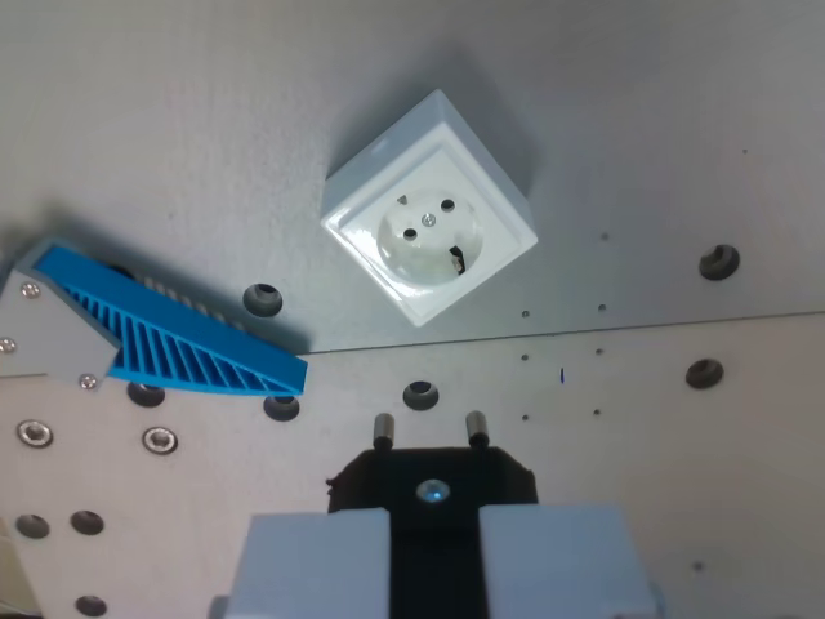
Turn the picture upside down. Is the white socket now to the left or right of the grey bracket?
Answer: Left.
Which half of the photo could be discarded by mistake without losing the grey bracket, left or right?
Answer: Right.
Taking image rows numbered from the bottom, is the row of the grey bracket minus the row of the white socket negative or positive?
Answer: Negative.
